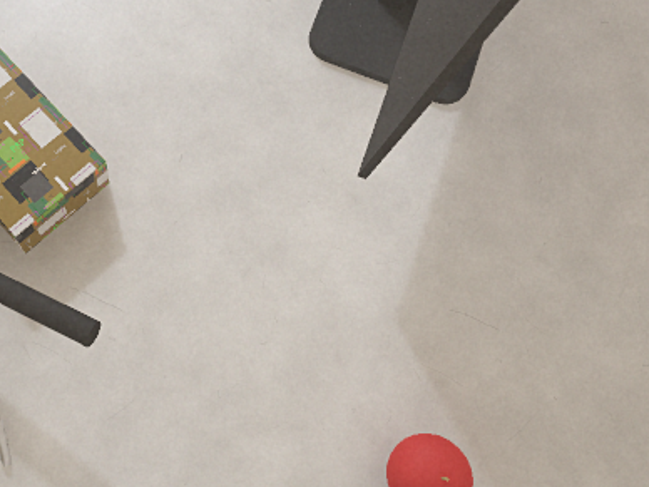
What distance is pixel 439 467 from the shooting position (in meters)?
0.669

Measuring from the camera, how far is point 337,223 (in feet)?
2.517

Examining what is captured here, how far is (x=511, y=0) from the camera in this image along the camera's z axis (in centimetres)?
41.0

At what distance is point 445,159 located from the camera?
2.649 ft

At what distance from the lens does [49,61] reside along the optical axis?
74.3cm

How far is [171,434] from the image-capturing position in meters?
0.688
